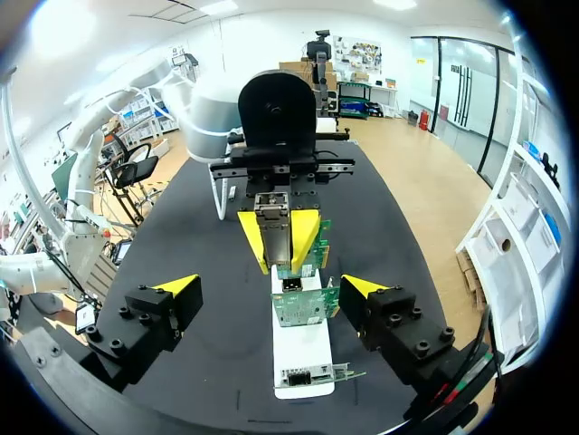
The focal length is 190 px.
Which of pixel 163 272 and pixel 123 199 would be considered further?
pixel 123 199

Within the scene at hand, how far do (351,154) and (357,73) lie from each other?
12.508ft

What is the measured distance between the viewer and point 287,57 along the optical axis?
266.8 centimetres

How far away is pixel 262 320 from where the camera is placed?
256mm

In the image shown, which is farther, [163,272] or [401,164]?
[401,164]

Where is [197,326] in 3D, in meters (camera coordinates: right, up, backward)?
(-0.130, -0.183, -0.248)

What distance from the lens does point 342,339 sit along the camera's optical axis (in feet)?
0.72

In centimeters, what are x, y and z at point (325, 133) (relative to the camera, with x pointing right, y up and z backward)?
(55.3, 93.4, -209.0)

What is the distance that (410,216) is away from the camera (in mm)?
1312

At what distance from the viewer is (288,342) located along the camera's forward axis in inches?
8.60

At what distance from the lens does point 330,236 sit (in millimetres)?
365

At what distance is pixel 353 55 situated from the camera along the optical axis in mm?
2730

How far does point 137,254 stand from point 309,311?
417 mm

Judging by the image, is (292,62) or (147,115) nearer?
(292,62)

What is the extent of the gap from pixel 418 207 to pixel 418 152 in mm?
1328

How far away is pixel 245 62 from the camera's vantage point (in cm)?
274.9

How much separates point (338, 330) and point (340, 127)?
313.5 cm

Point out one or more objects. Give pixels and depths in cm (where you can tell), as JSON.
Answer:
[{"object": "module", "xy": [274, 218]}, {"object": "holder", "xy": [302, 349], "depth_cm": 20.8}, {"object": "cards", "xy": [302, 304], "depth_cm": 16.5}]
